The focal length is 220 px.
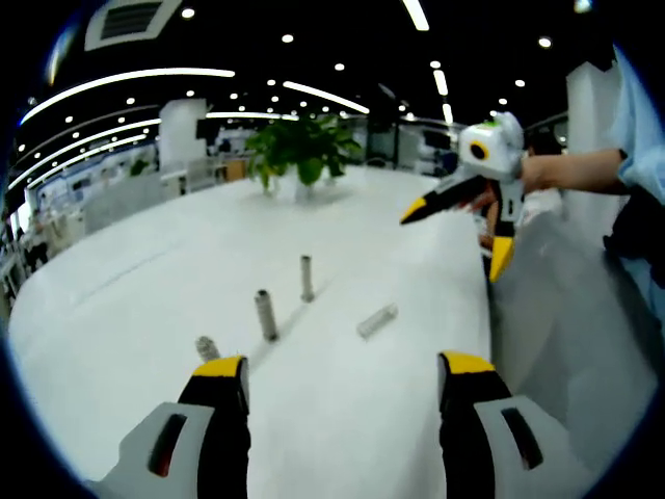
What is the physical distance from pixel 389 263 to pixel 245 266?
0.23 m

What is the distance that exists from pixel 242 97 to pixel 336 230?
577.1 centimetres

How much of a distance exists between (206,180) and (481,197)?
3165 millimetres

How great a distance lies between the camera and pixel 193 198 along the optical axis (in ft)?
2.62

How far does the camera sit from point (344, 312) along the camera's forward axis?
25.2 centimetres

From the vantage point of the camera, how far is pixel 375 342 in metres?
0.21

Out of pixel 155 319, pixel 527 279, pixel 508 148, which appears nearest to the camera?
pixel 508 148

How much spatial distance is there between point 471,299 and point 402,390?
0.592 feet

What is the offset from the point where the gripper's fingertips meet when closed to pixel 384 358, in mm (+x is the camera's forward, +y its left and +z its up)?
(78, -41, -41)

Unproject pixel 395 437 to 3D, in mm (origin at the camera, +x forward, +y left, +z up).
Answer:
(121, -42, -138)

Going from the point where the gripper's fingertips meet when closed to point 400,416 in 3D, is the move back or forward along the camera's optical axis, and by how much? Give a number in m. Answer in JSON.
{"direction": "forward", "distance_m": 0.022}

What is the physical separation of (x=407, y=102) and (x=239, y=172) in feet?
13.61

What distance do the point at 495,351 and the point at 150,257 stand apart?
61.0 centimetres

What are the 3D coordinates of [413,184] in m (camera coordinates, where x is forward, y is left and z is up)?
(1.128, -0.407, 0.386)

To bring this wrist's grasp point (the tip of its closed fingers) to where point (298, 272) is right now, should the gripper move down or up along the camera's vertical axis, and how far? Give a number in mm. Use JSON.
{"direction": "up", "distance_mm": 32}

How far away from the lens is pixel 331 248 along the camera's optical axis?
396 millimetres

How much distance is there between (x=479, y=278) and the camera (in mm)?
318

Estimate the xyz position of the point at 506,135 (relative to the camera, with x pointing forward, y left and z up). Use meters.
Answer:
(0.171, -0.192, 0.136)

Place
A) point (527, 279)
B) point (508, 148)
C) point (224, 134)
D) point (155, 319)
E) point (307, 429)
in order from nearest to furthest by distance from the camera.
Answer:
point (307, 429) < point (508, 148) < point (155, 319) < point (527, 279) < point (224, 134)

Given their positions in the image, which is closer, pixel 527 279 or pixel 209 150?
pixel 527 279

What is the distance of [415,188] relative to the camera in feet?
3.31

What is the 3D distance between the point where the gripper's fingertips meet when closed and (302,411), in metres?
0.08

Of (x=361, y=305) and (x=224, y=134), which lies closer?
(x=361, y=305)

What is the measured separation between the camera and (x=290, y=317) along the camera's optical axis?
240 millimetres

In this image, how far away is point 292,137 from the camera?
55.7cm

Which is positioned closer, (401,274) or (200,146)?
(401,274)

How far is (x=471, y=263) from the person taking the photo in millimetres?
363
